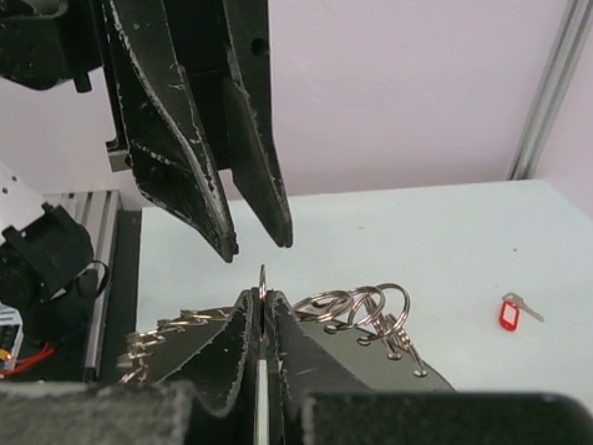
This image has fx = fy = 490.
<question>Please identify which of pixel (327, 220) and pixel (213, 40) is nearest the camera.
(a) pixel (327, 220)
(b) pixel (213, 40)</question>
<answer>(b) pixel (213, 40)</answer>
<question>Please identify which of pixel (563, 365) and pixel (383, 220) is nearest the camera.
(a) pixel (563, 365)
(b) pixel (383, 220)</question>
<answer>(a) pixel (563, 365)</answer>
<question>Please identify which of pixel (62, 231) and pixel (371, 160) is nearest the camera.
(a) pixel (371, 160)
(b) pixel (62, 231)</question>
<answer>(b) pixel (62, 231)</answer>
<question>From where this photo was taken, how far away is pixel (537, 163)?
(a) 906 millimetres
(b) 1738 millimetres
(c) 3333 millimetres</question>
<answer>(a) 906 millimetres</answer>
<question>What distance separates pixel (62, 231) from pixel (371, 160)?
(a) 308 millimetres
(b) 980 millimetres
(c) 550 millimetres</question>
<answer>(c) 550 millimetres</answer>
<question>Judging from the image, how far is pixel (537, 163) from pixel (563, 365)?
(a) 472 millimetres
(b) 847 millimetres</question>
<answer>(a) 472 millimetres</answer>
